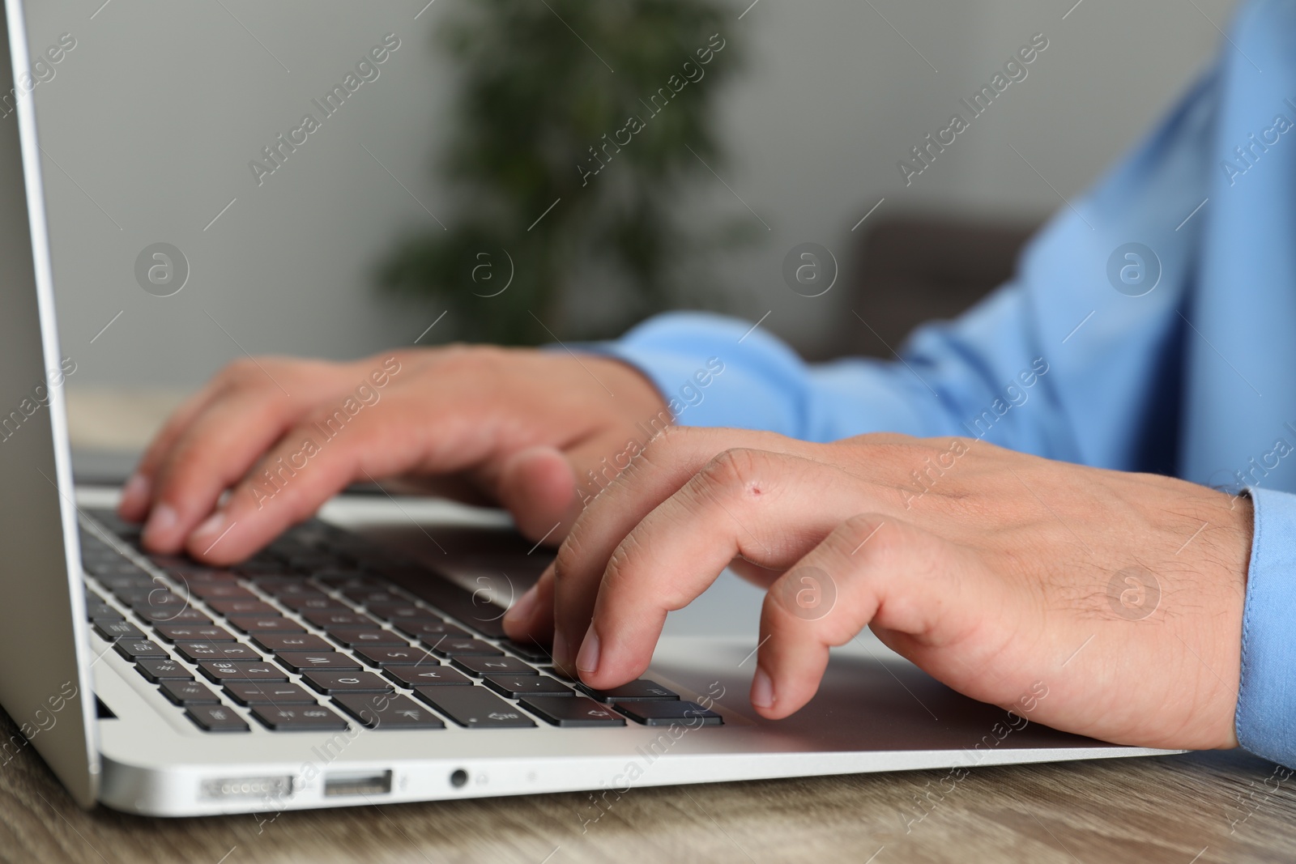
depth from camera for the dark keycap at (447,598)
Roughly 467 millimeters.
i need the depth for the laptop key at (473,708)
The depth is 355 millimeters.
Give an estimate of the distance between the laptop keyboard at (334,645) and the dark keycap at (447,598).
~70 millimeters
